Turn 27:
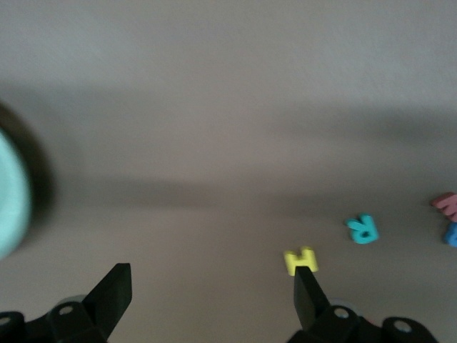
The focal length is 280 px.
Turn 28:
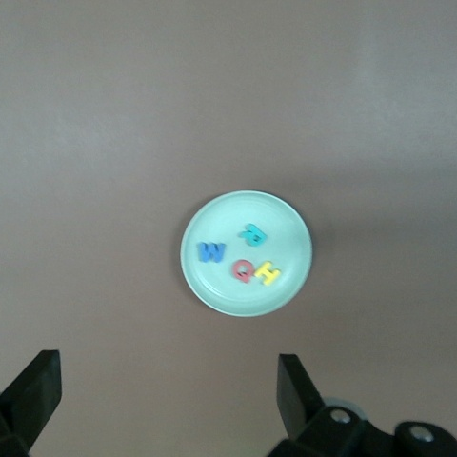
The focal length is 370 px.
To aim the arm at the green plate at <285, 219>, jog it 15.3 centimetres to the right and 4.7 centimetres up.
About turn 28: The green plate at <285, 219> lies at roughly 57.3 centimetres from the camera.
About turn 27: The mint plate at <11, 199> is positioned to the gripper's left.
